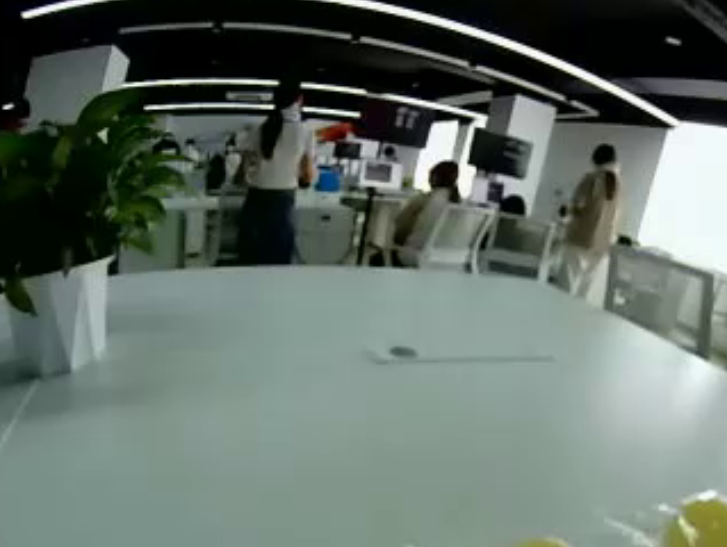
1. Not the pixel distance, the real one: how far is the point at (484,541) from the point at (438,336) in metres?
0.4
2. What's the distance from my viewpoint to the point at (509,254) in metres?
3.1
3. what is distance of the point at (438,336) to the camera
Use metres.
0.7
4. Give an estimate of the distance between the point at (593,203) and the point at (181,213). Use metres.
2.8
